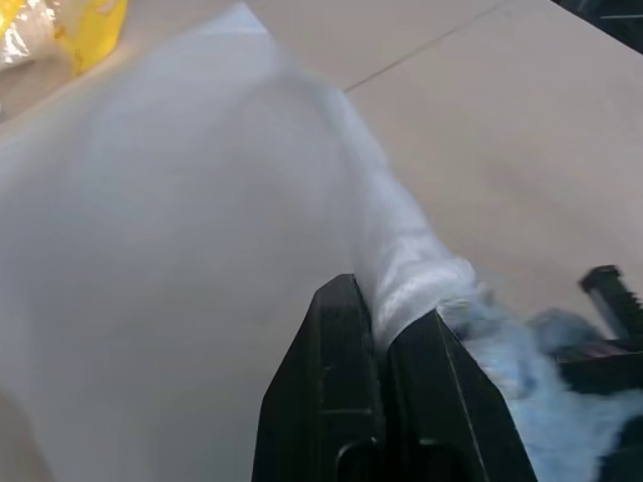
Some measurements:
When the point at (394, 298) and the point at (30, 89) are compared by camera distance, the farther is the point at (30, 89).
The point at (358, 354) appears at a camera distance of 0.066 metres.
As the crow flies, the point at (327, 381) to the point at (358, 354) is 0.006 metres.
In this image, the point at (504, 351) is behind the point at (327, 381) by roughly 0.025 metres.
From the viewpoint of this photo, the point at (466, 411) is 0.060 metres away.
